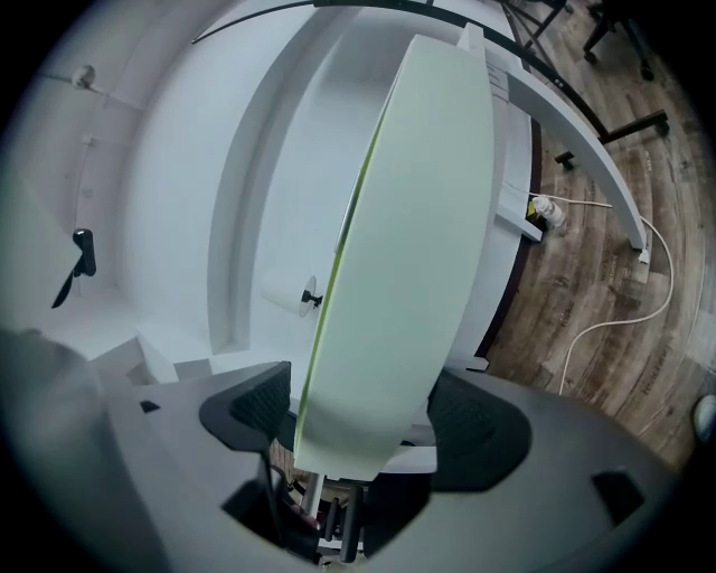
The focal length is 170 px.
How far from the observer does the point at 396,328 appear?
0.219ft

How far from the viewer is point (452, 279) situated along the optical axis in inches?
2.48

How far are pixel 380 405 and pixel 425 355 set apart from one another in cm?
3.4

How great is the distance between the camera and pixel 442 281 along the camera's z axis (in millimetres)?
63

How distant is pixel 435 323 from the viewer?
65 millimetres

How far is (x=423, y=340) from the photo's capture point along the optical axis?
0.218 ft

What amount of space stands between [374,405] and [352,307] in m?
0.051

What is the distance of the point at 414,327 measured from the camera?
0.066m

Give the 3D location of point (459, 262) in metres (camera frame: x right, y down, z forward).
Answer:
(0.040, -0.008, 0.062)

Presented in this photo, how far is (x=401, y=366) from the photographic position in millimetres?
68

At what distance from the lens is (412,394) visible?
6.9cm

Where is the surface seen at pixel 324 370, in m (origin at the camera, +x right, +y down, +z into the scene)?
(-0.015, 0.040, 0.071)

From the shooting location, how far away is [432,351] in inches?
2.63

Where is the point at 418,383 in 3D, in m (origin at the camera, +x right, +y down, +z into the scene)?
(0.028, 0.046, 0.069)
